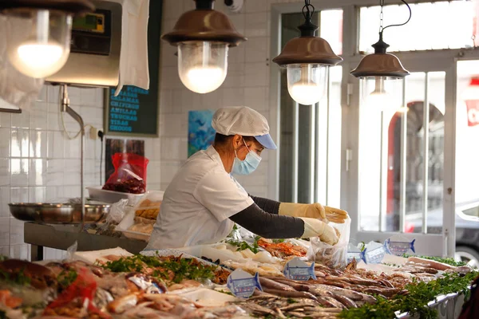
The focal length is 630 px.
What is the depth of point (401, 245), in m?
4.289
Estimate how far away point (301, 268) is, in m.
3.049
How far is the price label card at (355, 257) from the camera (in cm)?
382.0
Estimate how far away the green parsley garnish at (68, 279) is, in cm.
230.9
